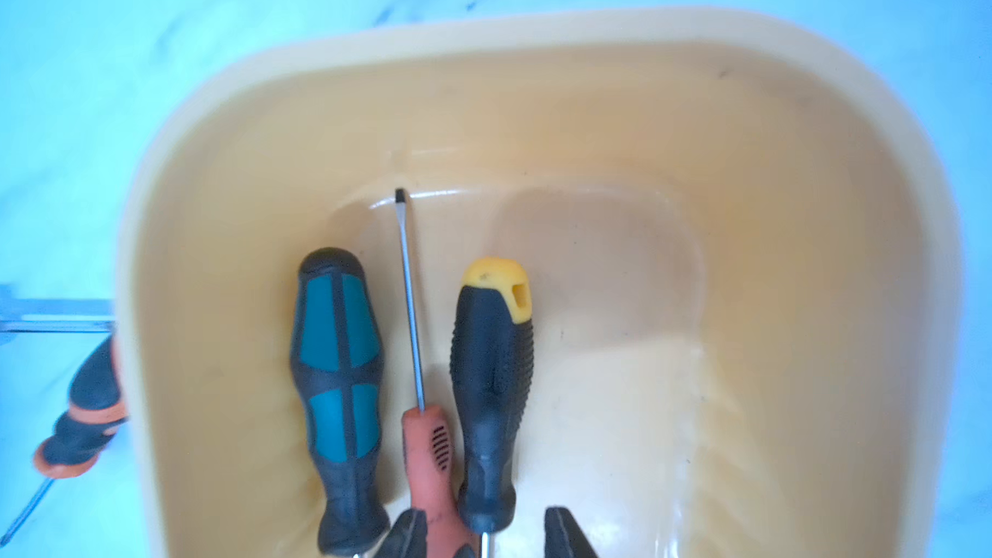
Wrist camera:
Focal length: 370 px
### how far r the fingers from the yellow-capped black screwdriver located at (490,388)
Use cm. Round it. Spell it out.
three centimetres

### Moving forward 2 centimetres along where it's aimed, does the hand stay short of the teal-and-black screwdriver located at (339,388)?
yes

### What direction, left or right, puts the gripper in line with the orange slotted screwdriver located at (434,474)?
left

### Please find the distance between the storage box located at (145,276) and the gripper's fingertips. Use cm. Round it. Spell it out.
ten centimetres

